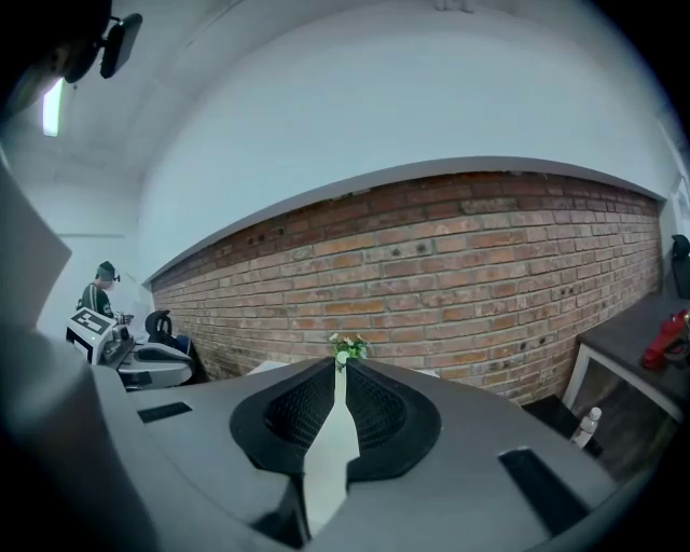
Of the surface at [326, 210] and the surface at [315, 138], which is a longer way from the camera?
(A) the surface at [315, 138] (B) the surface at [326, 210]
(B)

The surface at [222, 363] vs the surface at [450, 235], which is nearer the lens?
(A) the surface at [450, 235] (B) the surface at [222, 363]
(A)

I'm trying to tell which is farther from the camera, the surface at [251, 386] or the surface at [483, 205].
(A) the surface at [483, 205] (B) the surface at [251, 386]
(A)

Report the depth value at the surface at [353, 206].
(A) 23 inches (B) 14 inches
(A)

